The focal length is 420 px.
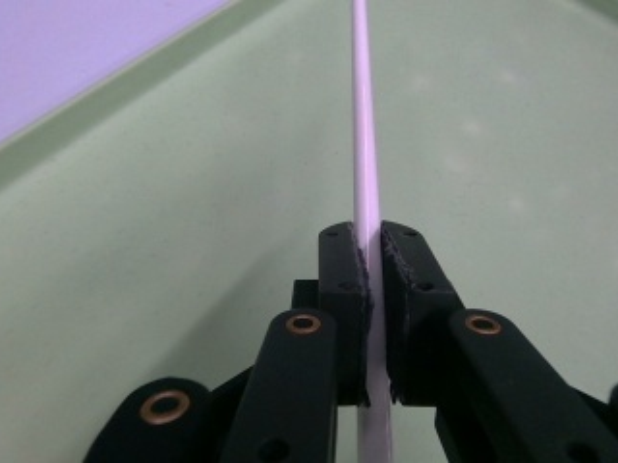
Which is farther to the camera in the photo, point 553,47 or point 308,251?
point 553,47

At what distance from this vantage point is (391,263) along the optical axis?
8.3 centimetres

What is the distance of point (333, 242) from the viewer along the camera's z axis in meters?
0.09

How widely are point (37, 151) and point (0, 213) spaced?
0.99 inches

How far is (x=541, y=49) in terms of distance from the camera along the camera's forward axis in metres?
0.23

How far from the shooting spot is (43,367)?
0.13 m

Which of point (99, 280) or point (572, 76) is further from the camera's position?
point (572, 76)

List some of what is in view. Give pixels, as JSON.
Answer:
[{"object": "stick", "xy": [365, 145]}]

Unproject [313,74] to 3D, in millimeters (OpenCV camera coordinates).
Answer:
(2, -74, 198)

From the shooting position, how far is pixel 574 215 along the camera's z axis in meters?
0.18

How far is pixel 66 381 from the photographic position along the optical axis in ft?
0.42

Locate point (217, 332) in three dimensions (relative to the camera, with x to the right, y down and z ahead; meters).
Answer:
(-0.030, 0.033, 0.139)

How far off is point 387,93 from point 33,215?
0.15 meters

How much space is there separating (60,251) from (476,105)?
0.19 metres

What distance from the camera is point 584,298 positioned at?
0.16m

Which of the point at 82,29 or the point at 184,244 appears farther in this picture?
the point at 82,29

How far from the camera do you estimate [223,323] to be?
0.14 meters

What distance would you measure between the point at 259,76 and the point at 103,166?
79 mm
